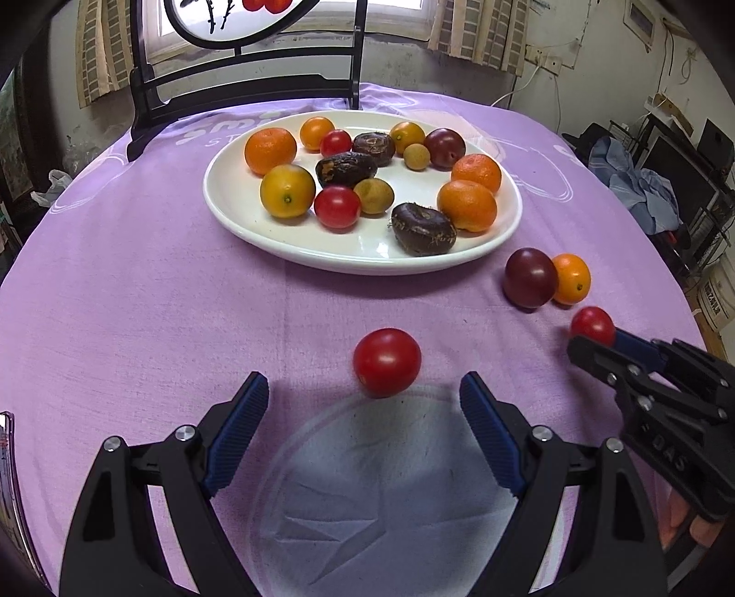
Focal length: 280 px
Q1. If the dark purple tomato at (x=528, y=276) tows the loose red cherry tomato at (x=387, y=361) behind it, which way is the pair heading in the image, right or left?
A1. Right.

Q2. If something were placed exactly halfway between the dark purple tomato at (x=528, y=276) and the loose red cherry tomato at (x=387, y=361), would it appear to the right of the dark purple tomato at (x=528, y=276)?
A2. No.

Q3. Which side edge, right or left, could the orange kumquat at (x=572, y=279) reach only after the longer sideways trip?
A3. Left.

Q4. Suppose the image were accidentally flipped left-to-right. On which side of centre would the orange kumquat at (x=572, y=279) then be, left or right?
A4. Left.

